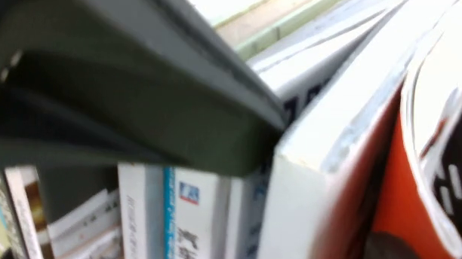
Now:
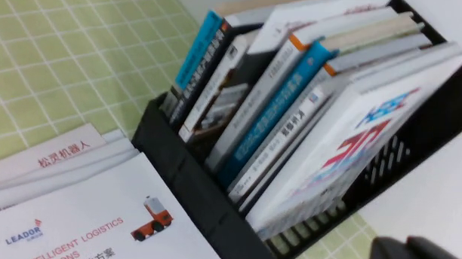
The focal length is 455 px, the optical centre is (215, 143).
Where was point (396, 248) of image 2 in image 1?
on the gripper
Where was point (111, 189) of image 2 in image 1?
out of view
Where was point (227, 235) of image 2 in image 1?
out of view
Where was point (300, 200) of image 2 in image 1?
out of view
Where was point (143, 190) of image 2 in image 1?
out of view
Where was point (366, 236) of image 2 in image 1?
out of view
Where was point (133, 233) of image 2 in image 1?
out of view
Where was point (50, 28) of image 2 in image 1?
out of view
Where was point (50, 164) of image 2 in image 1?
out of view
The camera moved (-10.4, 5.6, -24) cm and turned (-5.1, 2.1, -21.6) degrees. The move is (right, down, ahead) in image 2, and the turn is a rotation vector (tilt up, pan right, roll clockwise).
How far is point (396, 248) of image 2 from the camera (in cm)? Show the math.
Same point in image 1: it moves with the camera, so can't triangulate
Depth: about 10.4 cm
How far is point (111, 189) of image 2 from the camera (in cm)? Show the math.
Same point in image 1: out of view, so can't triangulate
Depth: about 52.0 cm
